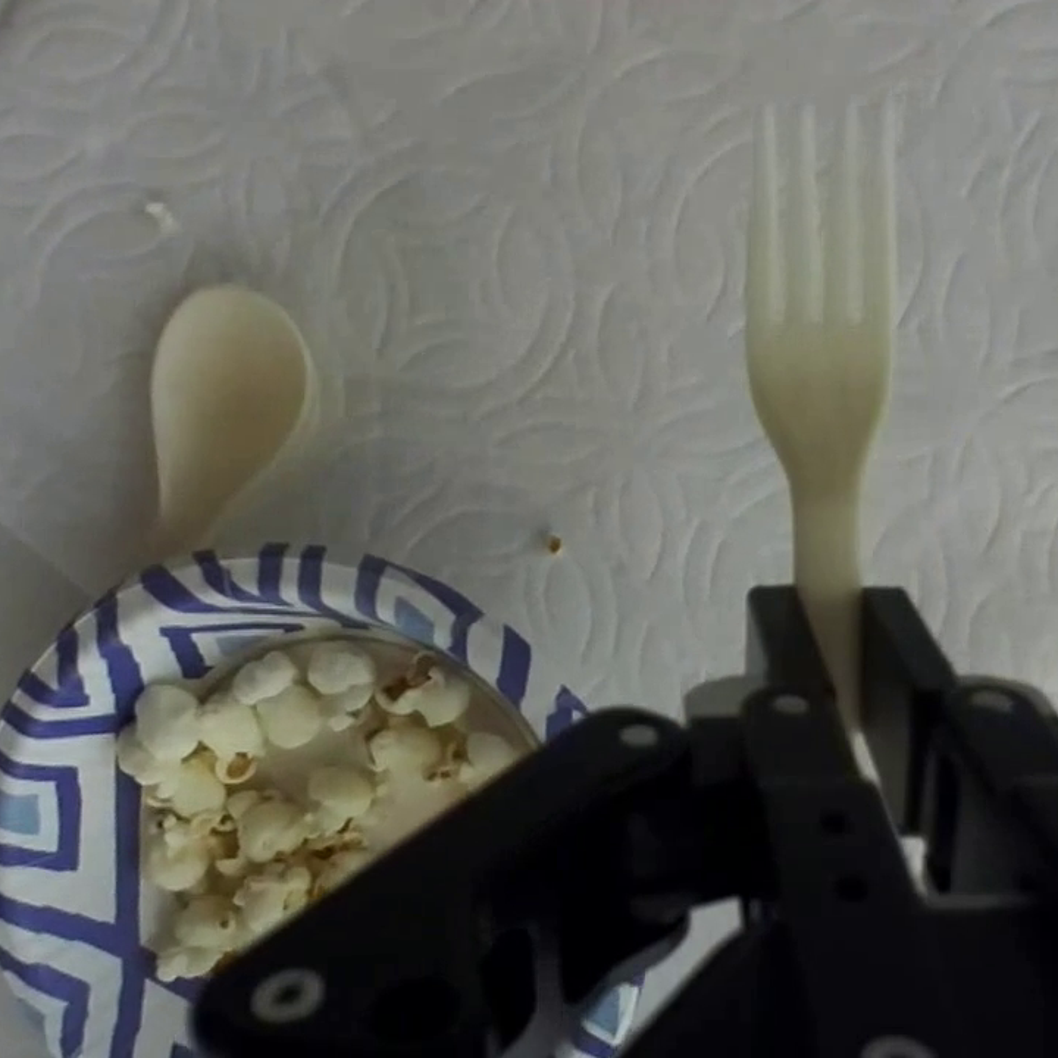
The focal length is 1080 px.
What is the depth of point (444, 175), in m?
0.23
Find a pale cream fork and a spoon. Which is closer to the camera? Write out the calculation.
Pale cream fork: pixel (823, 366), depth ≈ 17.5 cm
Spoon: pixel (228, 381), depth ≈ 23.6 cm
Depths: 17.5 < 23.6
Closer to the camera: pale cream fork
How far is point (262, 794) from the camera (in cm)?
25.7
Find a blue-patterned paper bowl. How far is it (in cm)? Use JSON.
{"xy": [24, 810], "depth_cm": 23.3}
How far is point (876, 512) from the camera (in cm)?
23.1
